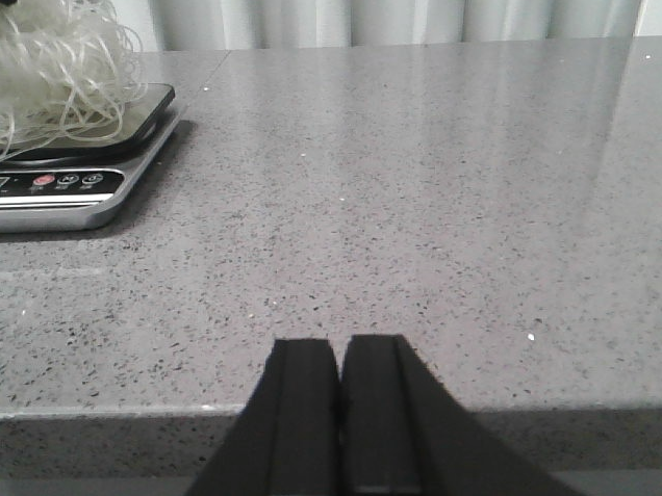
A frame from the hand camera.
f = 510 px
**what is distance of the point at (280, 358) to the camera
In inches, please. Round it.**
The depth is 4 inches.

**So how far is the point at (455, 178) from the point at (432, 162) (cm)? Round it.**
Just about 3 centimeters.

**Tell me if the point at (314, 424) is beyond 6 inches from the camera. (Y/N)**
N

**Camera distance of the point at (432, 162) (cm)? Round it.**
The depth is 38 centimeters.

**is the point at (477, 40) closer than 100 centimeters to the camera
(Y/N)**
Y

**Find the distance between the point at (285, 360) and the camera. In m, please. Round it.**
0.09 meters or so.

